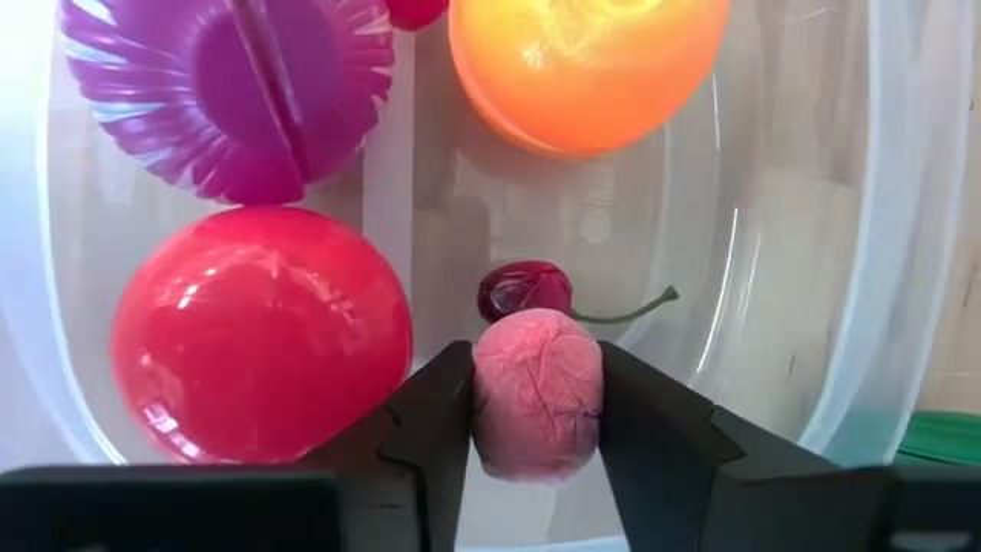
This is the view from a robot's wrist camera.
- the small pink wrinkled fruit est. width (inches): 0.9
- nearer of the small pink wrinkled fruit and the dark cherry: small pink wrinkled fruit
- distance from camera to the red ball (inches): 3.3
- measured distance the small pink wrinkled fruit near x=534, y=402 to the red ball near x=262, y=331 (inches): 1.9
